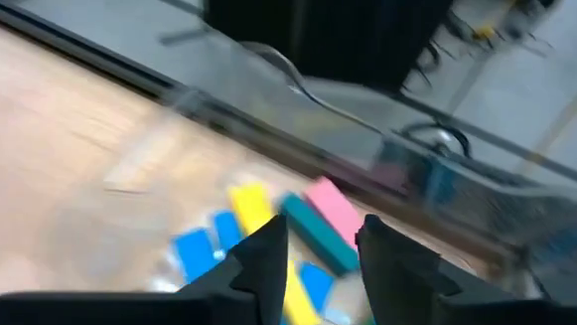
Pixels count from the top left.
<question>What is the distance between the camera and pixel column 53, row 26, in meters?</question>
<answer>Somewhere near 0.313 meters.</answer>
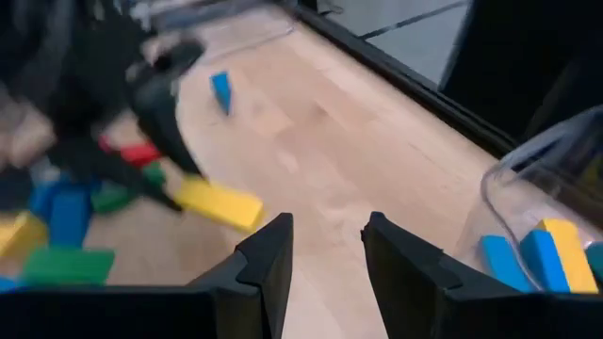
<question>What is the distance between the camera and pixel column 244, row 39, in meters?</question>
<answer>Somewhere near 0.553 meters.</answer>
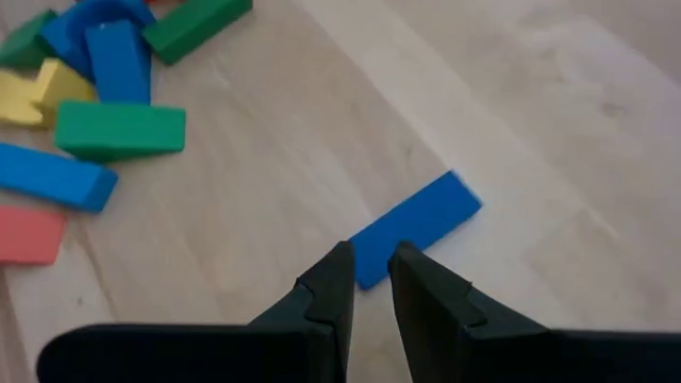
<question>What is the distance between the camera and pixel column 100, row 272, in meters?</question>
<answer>Somewhere near 0.185 meters.</answer>
